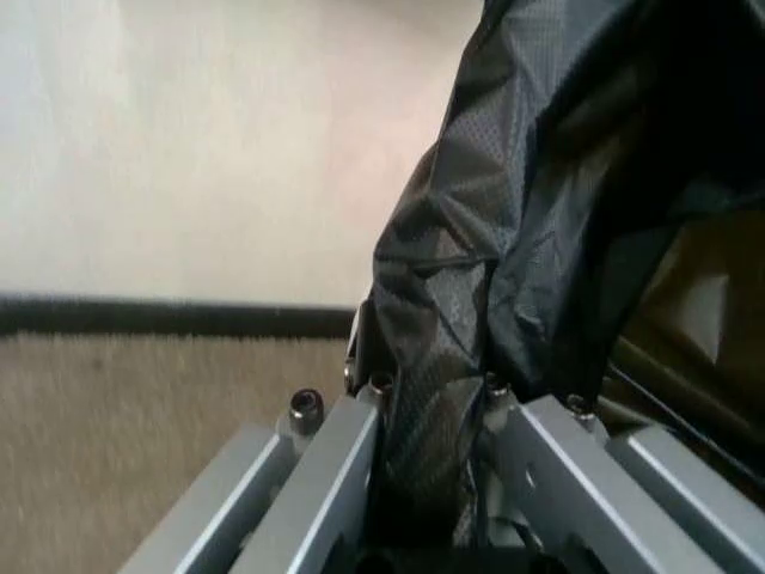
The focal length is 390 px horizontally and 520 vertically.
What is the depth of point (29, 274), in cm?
39.2
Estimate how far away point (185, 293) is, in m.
0.468
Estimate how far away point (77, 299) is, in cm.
43.1
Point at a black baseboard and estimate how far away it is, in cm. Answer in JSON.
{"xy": [22, 313], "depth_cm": 42.2}
